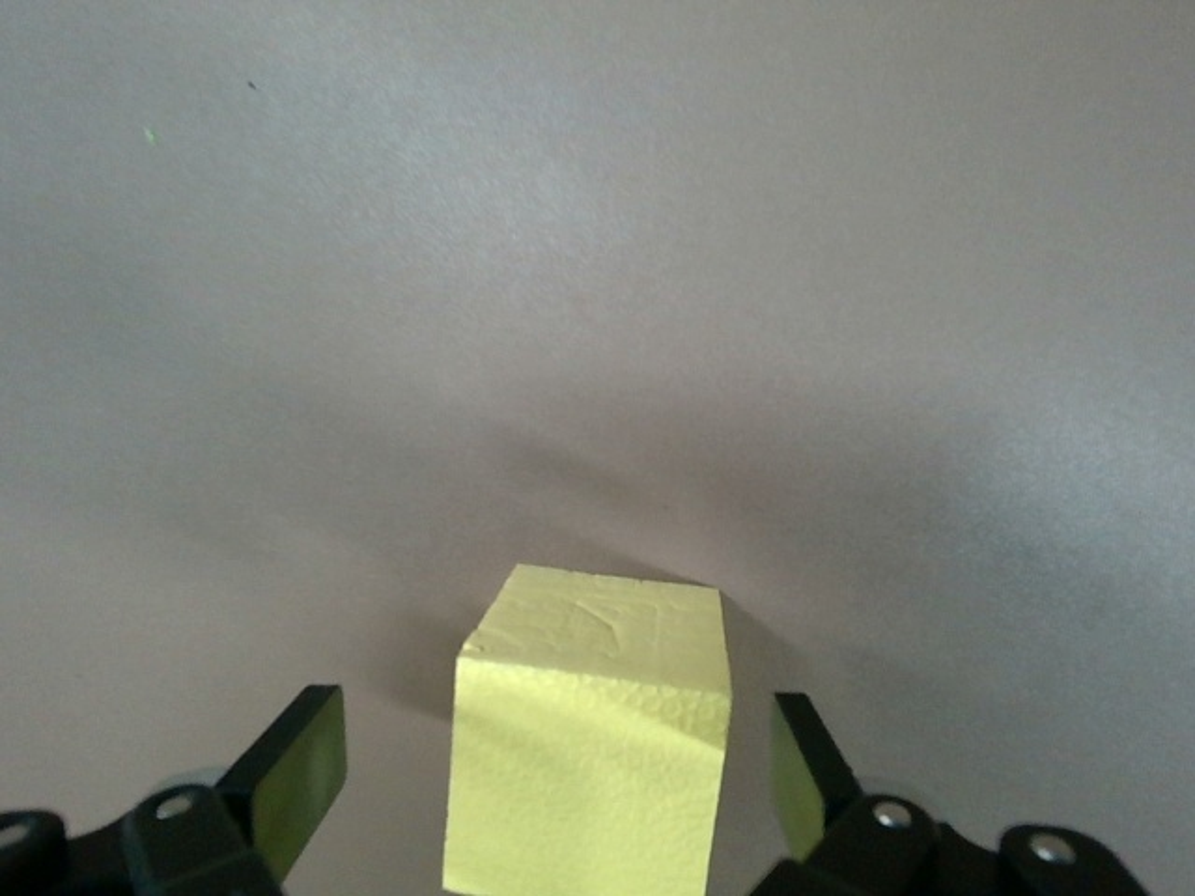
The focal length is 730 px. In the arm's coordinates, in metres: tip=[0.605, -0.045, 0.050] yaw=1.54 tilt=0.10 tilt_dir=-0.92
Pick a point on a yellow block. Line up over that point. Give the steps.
Yellow block: at (592, 730)
Where the gripper would land: (557, 729)
Gap right in the picture: about 0.009 m
Gap up in the picture: about 0.004 m
Picture right, in the arm's axes = (cos(yaw), sin(yaw)) = (cos(1.54), sin(1.54)) = (0.031, 1.000)
Picture up, in the arm's axes = (-sin(yaw), cos(yaw)) = (-1.000, 0.031)
Move = gap right * picture right + gap up * picture up = 0.009 * (0.031, 1.000) + 0.004 * (-1.000, 0.031) = (-0.004, 0.009) m
Target = tip + move = (0.605, -0.045) + (-0.004, 0.009) = (0.601, -0.036) m
Distance to move = sqrt((-0.004)^2 + 0.009^2) = 0.010 m
Lined up to begin with (within 0.02 m)? 0.010 < 0.02, so yes
